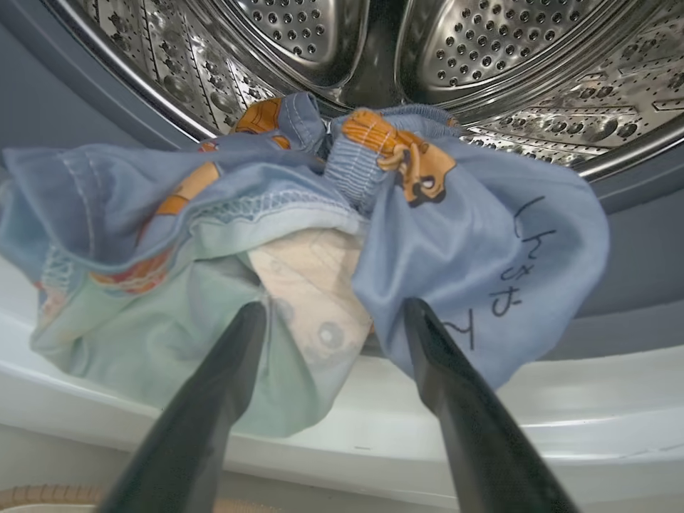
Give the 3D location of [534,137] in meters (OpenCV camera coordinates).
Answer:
(0.190, -0.118, 0.343)

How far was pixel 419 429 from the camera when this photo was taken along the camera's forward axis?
0.622 feet

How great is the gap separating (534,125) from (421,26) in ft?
0.532

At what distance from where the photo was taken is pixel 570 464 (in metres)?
0.169

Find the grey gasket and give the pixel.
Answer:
(672, 234)

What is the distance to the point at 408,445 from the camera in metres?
0.187

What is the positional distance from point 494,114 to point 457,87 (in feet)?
0.182

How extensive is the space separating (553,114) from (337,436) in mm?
352

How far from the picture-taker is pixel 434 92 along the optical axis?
1.350 feet

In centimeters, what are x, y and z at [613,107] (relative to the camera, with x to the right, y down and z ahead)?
(23.7, -13.0, 29.6)

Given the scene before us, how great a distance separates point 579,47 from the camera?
35.0 centimetres

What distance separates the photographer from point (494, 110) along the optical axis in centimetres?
39.0

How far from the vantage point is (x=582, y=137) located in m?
0.306

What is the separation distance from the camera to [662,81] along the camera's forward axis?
26.8 cm

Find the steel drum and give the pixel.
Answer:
(495, 43)

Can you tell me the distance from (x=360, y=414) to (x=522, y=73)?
40.0 cm
